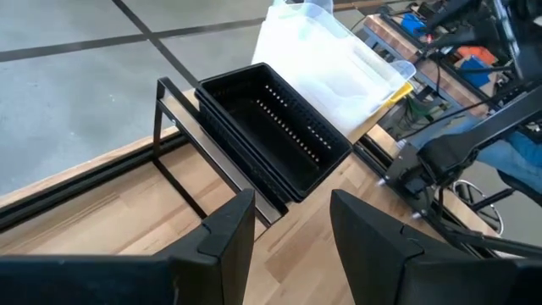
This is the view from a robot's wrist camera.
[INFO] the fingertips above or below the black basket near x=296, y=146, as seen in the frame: below
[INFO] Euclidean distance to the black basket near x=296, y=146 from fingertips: 0.246 m
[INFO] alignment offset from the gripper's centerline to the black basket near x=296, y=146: right 0.020 m, down 0.056 m
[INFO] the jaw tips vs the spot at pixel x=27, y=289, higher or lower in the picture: higher
